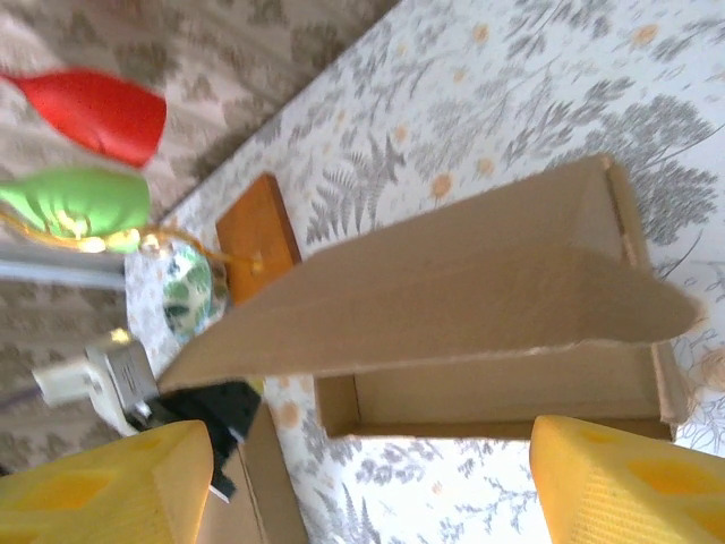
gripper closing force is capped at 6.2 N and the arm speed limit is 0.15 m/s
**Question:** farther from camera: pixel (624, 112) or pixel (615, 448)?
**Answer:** Pixel (624, 112)

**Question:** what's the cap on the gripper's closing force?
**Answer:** 6.2 N

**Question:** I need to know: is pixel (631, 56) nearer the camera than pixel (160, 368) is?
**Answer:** Yes

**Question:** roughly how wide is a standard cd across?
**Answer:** about 12 cm

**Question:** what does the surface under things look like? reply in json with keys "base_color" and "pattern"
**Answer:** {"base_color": "white", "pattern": "leaves and flowers"}

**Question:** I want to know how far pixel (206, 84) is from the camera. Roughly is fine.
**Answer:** 55 centimeters

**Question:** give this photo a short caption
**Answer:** open cardboard box on a patterned surface

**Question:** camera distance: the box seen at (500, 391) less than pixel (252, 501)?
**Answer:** Yes

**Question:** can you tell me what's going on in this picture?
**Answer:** a tilted close-up from a gripper with yellow fingers shows an open brown cardboard box on a leafy print surface, with red and green objects and some other bits off to the left.

